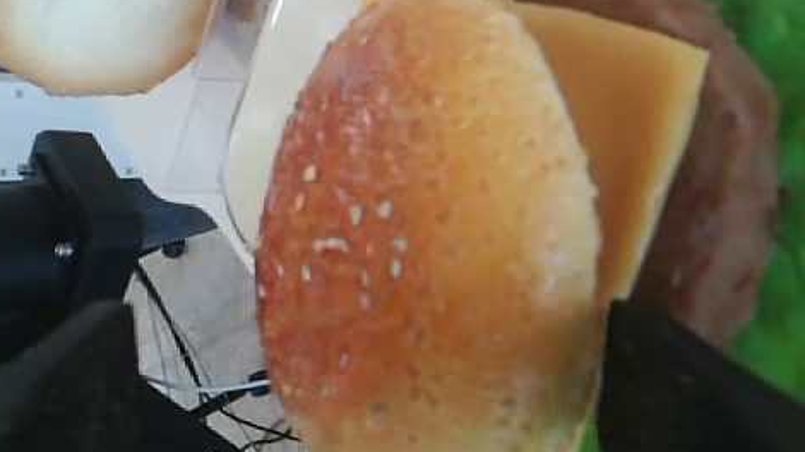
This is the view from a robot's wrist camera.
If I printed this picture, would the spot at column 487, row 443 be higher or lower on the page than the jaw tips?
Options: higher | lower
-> lower
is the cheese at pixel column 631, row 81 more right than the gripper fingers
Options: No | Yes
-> Yes
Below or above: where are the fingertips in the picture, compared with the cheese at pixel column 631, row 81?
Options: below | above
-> below
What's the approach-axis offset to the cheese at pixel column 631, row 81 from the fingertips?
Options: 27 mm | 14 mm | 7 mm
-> 27 mm
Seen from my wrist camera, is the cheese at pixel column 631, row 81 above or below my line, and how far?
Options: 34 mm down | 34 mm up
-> 34 mm up
